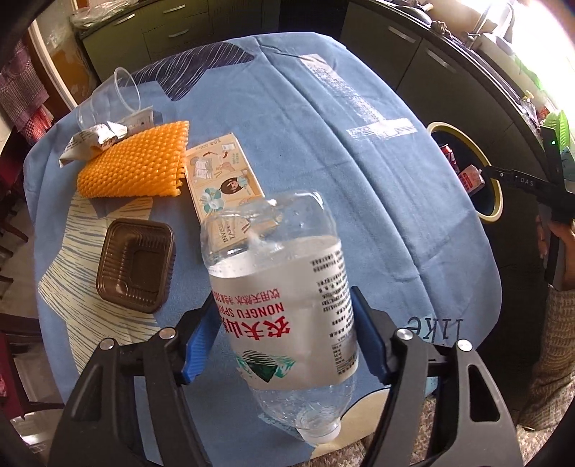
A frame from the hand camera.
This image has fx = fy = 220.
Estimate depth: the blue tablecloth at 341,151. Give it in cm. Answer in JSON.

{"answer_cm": 21.6}

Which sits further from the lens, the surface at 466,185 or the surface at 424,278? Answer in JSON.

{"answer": "surface at 466,185"}

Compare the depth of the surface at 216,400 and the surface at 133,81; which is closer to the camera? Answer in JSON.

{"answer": "surface at 216,400"}

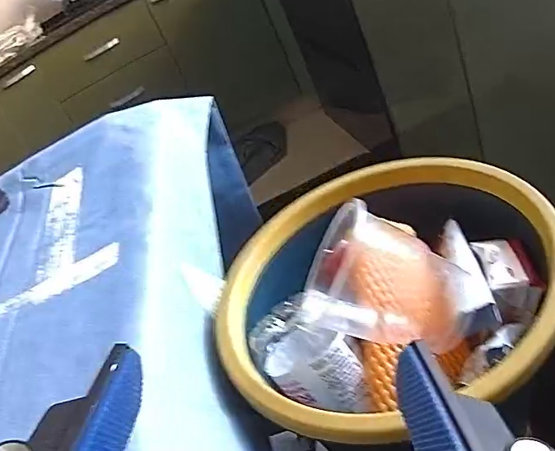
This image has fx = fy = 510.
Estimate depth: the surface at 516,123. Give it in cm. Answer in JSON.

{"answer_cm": 68.0}

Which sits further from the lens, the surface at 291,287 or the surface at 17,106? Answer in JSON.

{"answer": "surface at 17,106"}

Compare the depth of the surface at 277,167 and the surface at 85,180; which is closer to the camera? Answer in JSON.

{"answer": "surface at 85,180"}

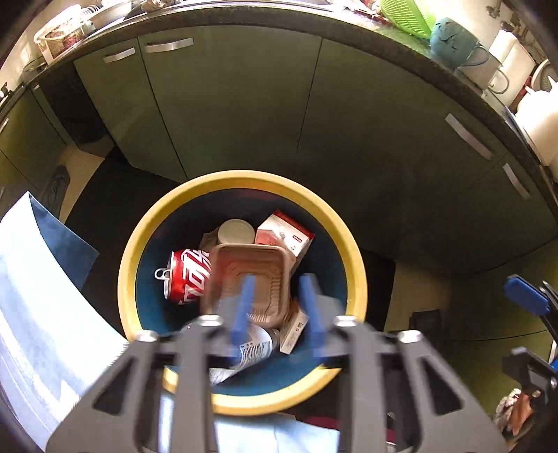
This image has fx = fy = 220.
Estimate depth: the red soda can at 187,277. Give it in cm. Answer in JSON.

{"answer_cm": 19.3}

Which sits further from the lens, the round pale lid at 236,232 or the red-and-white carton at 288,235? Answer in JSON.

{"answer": "round pale lid"}

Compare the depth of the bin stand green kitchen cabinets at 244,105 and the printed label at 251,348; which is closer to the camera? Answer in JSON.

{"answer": "printed label"}

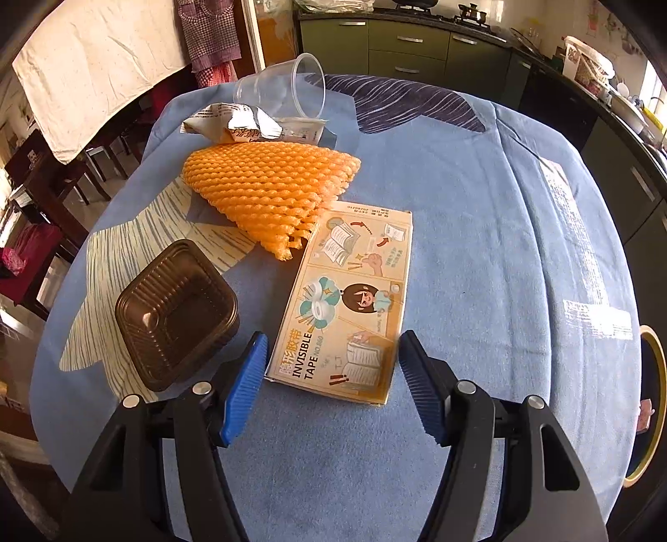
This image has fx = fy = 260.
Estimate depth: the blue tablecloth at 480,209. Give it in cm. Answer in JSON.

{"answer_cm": 16.7}

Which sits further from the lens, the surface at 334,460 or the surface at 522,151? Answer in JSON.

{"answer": "surface at 522,151"}

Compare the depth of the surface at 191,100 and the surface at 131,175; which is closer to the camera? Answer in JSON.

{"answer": "surface at 131,175"}

